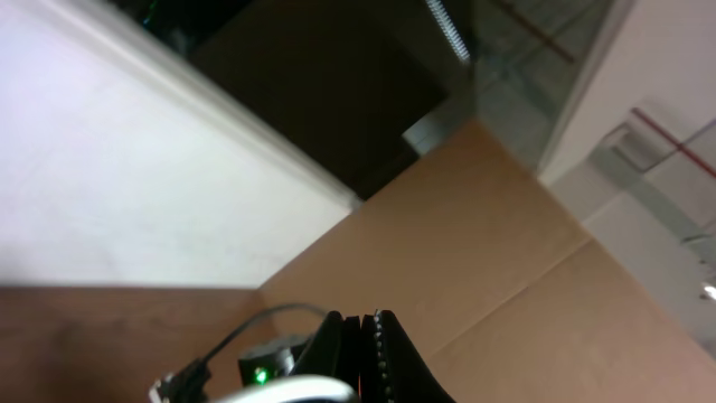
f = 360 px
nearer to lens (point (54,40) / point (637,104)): Point (54,40)
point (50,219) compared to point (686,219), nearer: Point (50,219)
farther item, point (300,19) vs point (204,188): Point (300,19)
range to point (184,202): 55.4 centimeters
